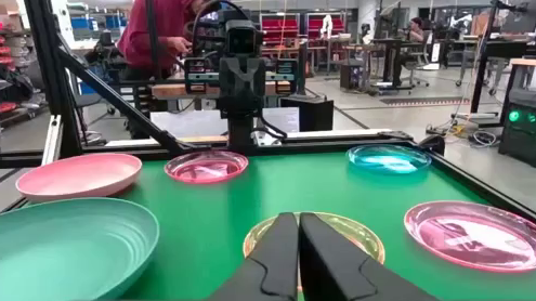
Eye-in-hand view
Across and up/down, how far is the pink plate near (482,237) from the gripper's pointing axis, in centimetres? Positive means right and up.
+25.3, -15.8
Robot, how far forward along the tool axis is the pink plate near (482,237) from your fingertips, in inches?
10.7
